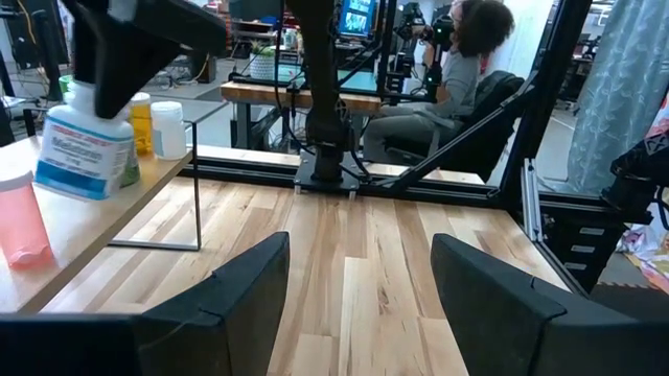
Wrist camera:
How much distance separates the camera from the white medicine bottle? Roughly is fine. ~25 cm
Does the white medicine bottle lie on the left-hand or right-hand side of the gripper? Left
